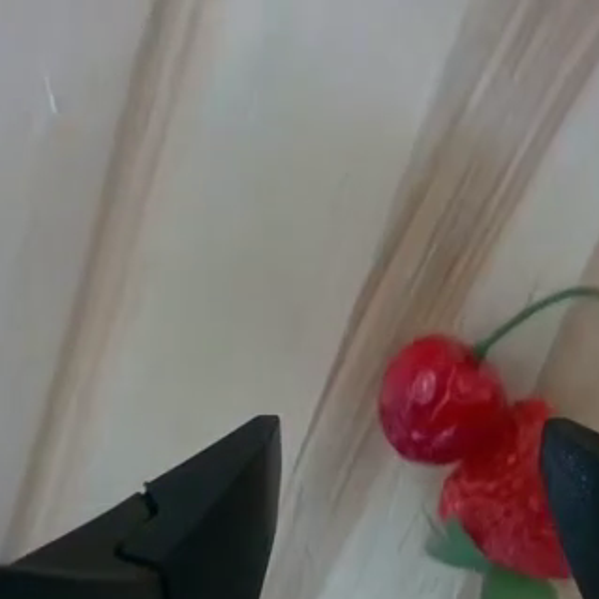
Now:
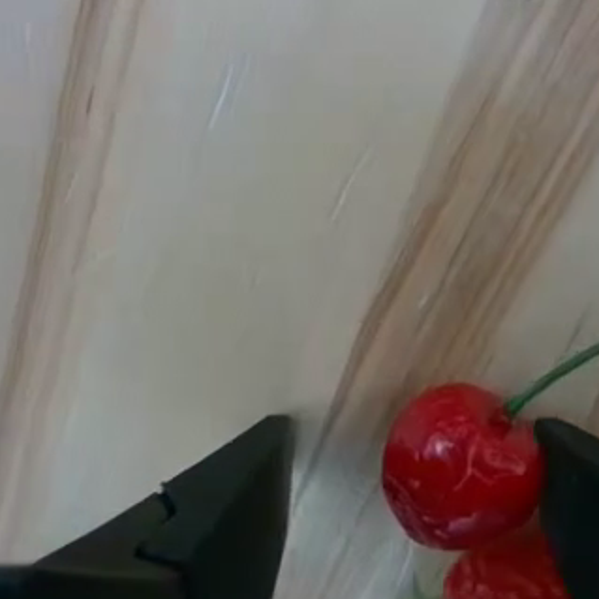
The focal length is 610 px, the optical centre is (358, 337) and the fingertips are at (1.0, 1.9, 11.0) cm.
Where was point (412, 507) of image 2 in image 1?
[402, 432]
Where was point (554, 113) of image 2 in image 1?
[509, 126]
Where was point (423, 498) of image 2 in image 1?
[411, 423]
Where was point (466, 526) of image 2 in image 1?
[445, 438]
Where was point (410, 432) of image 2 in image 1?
[400, 369]
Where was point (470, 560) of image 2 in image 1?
[457, 472]
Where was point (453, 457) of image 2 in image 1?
[434, 383]
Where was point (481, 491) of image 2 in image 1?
[456, 408]
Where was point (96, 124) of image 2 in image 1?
[151, 136]
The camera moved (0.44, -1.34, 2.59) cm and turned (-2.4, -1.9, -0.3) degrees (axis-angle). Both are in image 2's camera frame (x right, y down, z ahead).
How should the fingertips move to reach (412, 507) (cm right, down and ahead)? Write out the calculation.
Same point in image 1: (402, 432)
Lens distortion: small
With the camera's turn undone = (402, 432) rotated by (2.4, 1.9, 0.3) degrees = (422, 407)
Shift in y = 407 − 507 = -100 px
Pixels from centre = 407 − 337 = 70 px
Depth = (focal length × move down − pixels from centre × move ahead) / shift = (610 × (-1.34) − 70 × 2.59) / (-100) = (-817.4 − 181.3) / (-100) = -998.7 / (-100) = 10.0 cm
Right of the camera = (x − centre x) × depth / focal length = (412 − 358) × 10.0 / 610 = 0.9 cm
Down from the camera = (y − centre y) × depth / focal length = (507 − 337) × 10.0 / 610 = 2.8 cm
Offset = (right, down, depth) − fingertips = (0.9, 2.8, 10.0) − (1.0, 1.9, 11.0) = (-0.1, 0.9, -1.0) cm
Between the fingers? yes
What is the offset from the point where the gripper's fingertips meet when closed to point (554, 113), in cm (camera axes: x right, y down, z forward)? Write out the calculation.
Same point in image 1: (509, 126)
Lens distortion: small
With the camera's turn undone = (509, 126) rotated by (2.4, 1.9, 0.3) degrees = (534, 96)
Shift in x = 534 − 554 = -20 px
Pixels from centre = 534 − 358 = 176 px
Depth = (focal length × move right − pixels from centre × move ahead) / shift = (610 × 0.44 − 176 × 2.59) / (-20) = (268.4 − 455.84) / (-20) = -187.44 / (-20) = 9.4 cm
Right of the camera = (x − centre x) × depth / focal length = (554 − 358) × 9.4 / 610 = 3.0 cm
Down from the camera = (y − centre y) × depth / focal length = (113 − 337) × 9.4 / 610 = -3.5 cm
Offset = (right, down, depth) − fingertips = (3.0, -3.5, 9.4) − (1.0, 1.9, 11.0) = (2.0, -5.4, -1.6) cm
Between the fingers? no
